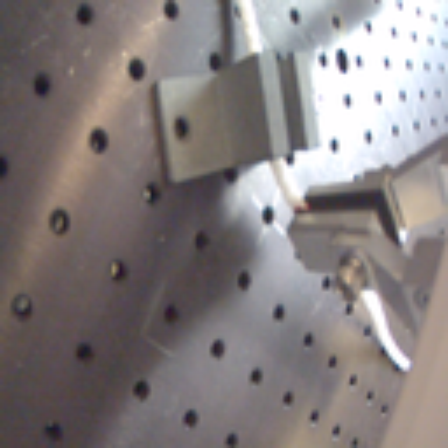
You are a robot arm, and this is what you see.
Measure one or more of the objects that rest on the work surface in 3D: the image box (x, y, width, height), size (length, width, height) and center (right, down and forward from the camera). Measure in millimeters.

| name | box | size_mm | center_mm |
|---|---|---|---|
| gray metal bracket | [154, 52, 164, 130] | [54, 28, 29] | [5, -30, 134] |

